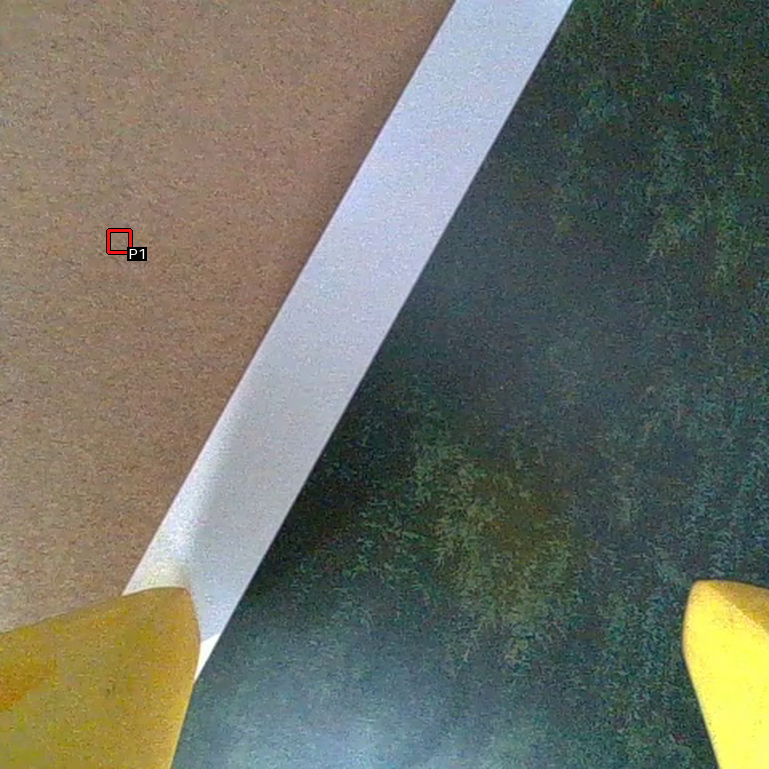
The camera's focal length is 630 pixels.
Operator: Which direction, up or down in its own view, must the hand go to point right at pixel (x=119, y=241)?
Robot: Up.
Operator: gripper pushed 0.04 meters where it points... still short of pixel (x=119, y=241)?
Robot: No.
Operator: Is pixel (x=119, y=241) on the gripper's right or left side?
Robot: Left.
